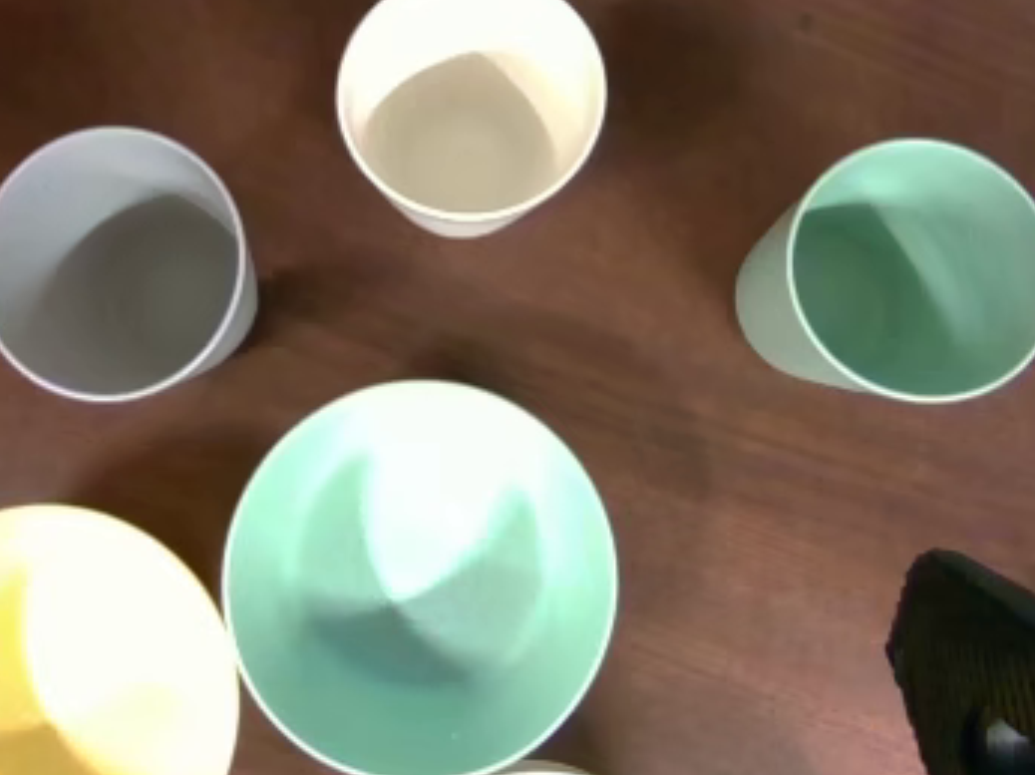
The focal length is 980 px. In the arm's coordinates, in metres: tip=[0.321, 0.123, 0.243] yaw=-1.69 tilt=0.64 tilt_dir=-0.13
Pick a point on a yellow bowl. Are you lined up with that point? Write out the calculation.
Yellow bowl: pixel (103, 716)
Going straight down, the gripper lands at: (435, 491)
Gap right in the picture ≈ -0.114 m
Gap up in the picture ≈ -0.077 m
Picture right, in the arm's axes = (cos(yaw), sin(yaw)) = (cos(-1.69), sin(-1.69)) = (-0.119, -0.993)
Picture up, in the arm's axes = (-sin(yaw), cos(yaw)) = (0.993, -0.119)
Move = gap right × picture right + gap up × picture up = -0.114 × (-0.119, -0.993) + (-0.077) × (0.993, -0.119) = (-0.063, 0.122) m
Target = tip + move = (0.321, 0.123) + (-0.063, 0.122) = (0.258, 0.245) m
Length of the move = √((-0.063)² + 0.122²) = 0.137 m
Lined up (within 0.02 m)? 0.137 ≥ 0.02, so no
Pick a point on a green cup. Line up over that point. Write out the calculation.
Green cup: pixel (423, 567)
Going straight down, the gripper lands at: (435, 491)
Gap right in the picture ≈ -0.004 m
Gap up in the picture ≈ -0.027 m
Picture right, in the arm's axes = (cos(yaw), sin(yaw)) = (cos(-1.69), sin(-1.69)) = (-0.119, -0.993)
Picture up, in the arm's axes = (-sin(yaw), cos(yaw)) = (0.993, -0.119)
Move = gap right × picture right + gap up × picture up = -0.004 × (-0.119, -0.993) + (-0.027) × (0.993, -0.119) = (-0.026, 0.007) m
Target = tip + move = (0.321, 0.123) + (-0.026, 0.007) = (0.295, 0.130) m
Length of the move = √((-0.026)² + 0.007²) = 0.027 m
Lined up to begin with (within 0.02 m)? 0.027 ≥ 0.02, so no
